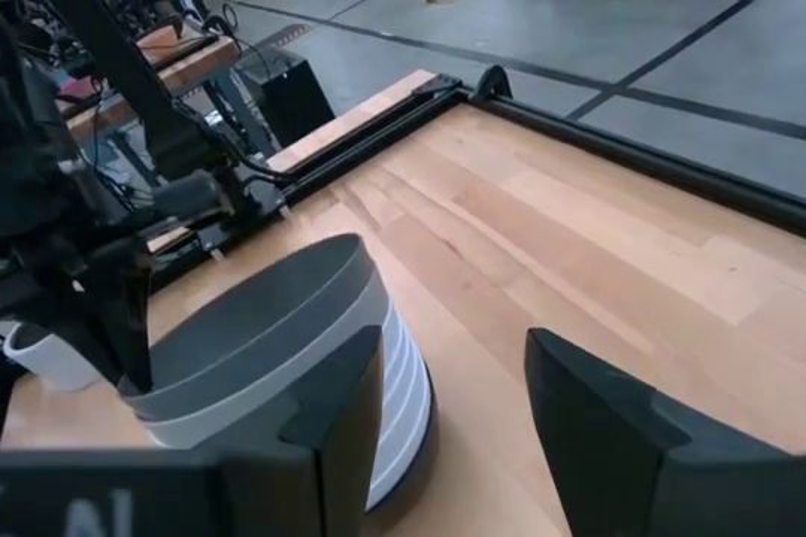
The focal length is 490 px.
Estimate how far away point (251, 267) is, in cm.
61.0
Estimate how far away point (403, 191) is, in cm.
61.3
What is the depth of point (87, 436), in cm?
48.8
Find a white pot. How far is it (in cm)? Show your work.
Pixel: (38, 351)
Edge pixels: (12, 331), (85, 385)
Apparent span = sqrt((85 - 12)^2 + (385 - 331)^2) = 91 px
True span ≈ 9.8 cm
Distance = focal length * true span / apparent span = 490 * 9.8 / 91 = 52.8 cm
